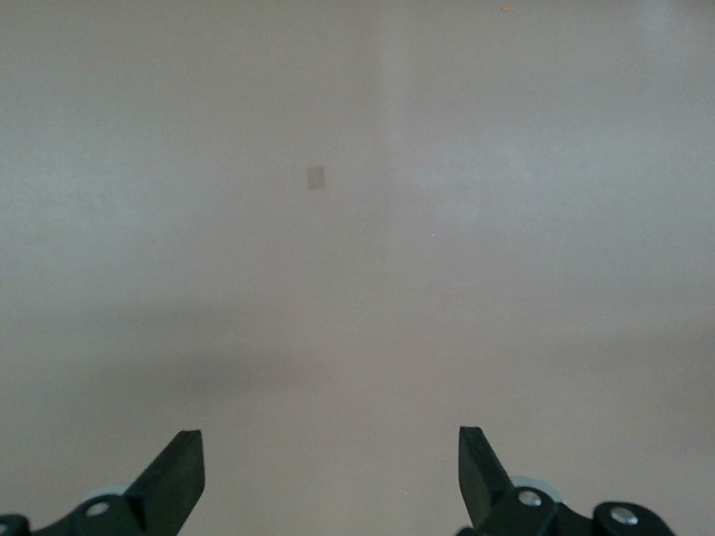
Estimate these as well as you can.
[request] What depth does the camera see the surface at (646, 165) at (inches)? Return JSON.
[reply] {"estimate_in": 23.9}
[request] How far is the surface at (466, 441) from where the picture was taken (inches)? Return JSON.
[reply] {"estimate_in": 5.6}
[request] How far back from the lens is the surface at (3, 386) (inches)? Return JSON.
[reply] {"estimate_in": 23.3}
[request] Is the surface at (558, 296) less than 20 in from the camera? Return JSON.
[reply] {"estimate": false}
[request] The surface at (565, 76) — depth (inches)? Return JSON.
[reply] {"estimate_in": 23.2}
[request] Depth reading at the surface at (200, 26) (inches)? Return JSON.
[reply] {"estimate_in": 22.1}
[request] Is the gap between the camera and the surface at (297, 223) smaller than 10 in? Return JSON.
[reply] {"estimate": false}
